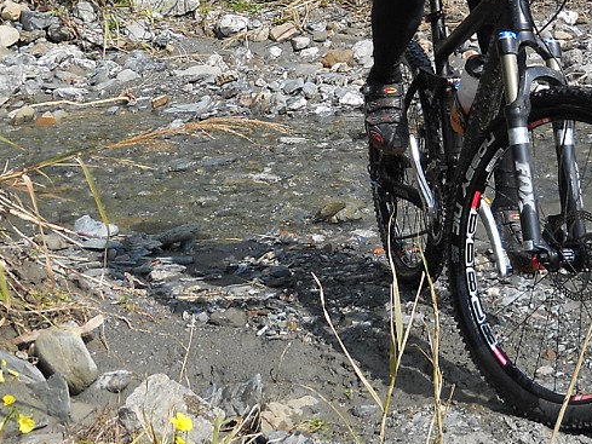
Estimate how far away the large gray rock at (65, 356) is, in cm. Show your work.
Edges: (47, 328), (82, 392)
True span ≈ 20.8 cm
Apparent span = √((82 - 47)² + (392 - 328)²) = 73 px
Focal length ≈ 1240 px
Depth = focal length · true span / apparent span = 1240 · 20.8 / 73 = 353.3 cm
